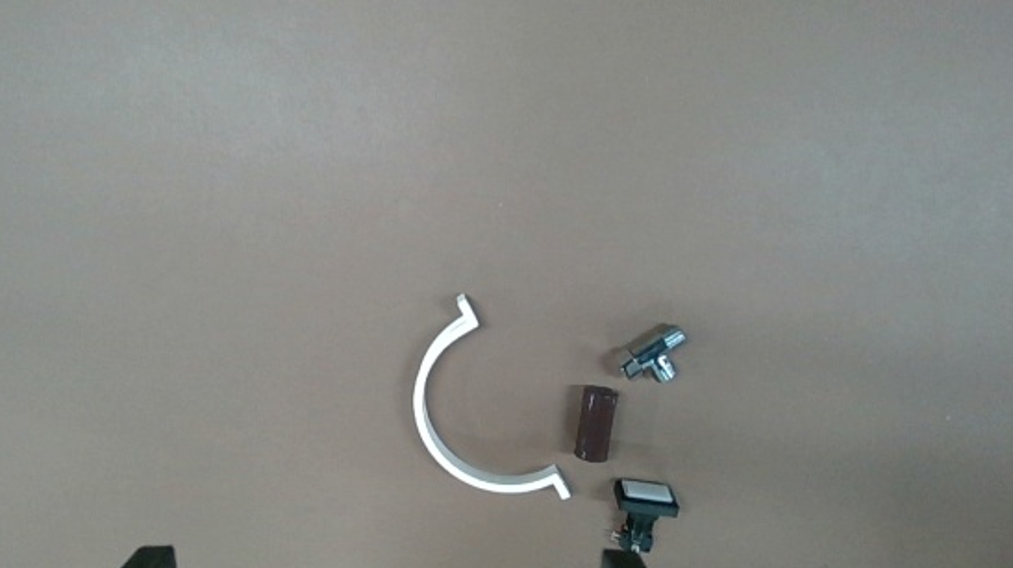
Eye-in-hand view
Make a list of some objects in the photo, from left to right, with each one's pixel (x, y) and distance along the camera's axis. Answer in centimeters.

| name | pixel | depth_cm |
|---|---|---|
| white curved plastic part | [545, 478] | 62.6 |
| black plastic part | [593, 433] | 61.1 |

